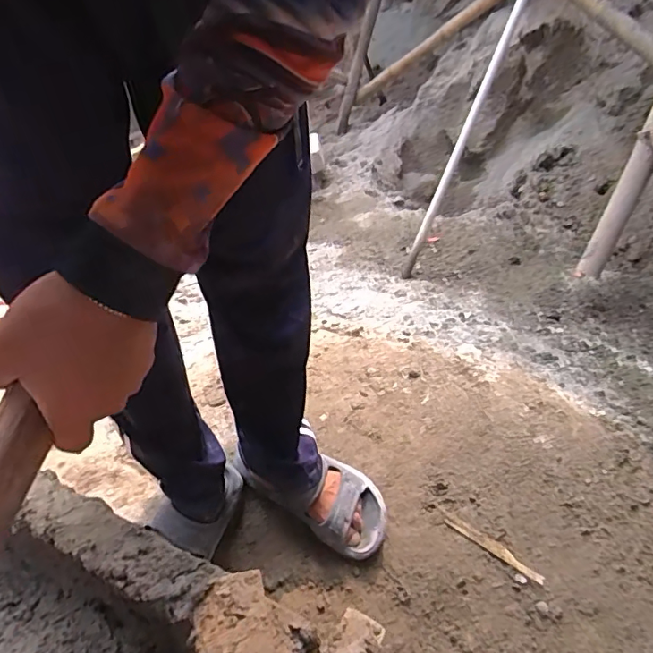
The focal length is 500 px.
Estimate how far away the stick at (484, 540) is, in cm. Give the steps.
Opposite edges: (438, 511), (545, 581)
True span ≈ 20.5 cm
Span in pixels = √((545 − 438)² + (581 − 511)²) = 128 px
Distance from the camera = focal length × true span / span in pixels = 500 × 20.5 / 128 = 80.1 cm
